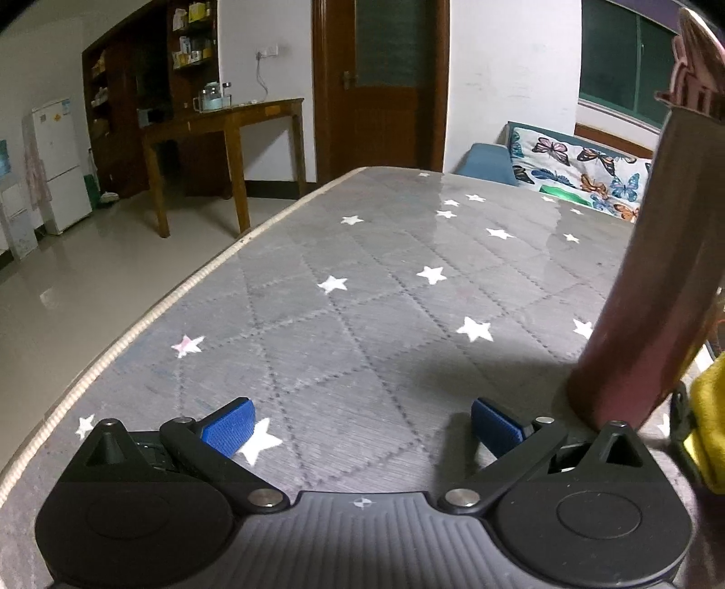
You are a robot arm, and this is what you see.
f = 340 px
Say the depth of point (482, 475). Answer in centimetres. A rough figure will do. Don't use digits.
Seven centimetres
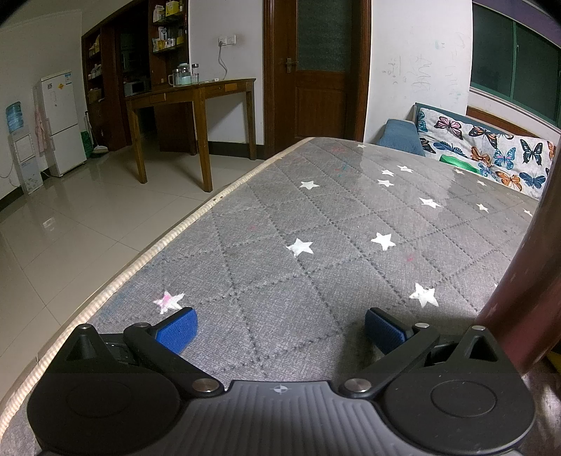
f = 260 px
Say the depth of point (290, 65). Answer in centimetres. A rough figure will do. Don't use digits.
One hundred ninety-eight centimetres
